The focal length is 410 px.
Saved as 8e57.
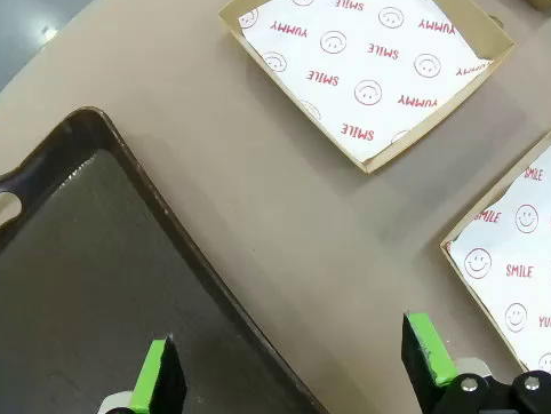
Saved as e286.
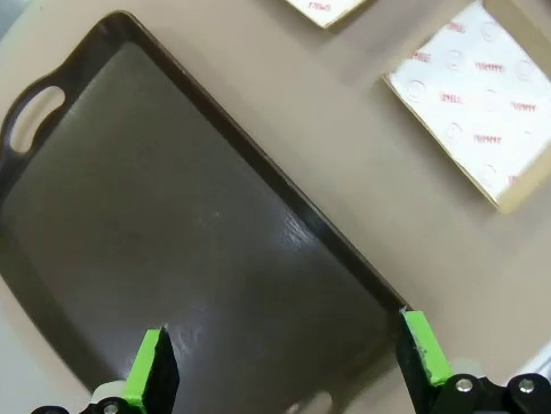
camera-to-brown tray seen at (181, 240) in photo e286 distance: 350 millimeters
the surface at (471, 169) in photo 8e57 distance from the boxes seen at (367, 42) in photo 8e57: 109 millimeters
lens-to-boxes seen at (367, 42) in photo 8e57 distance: 259 millimeters
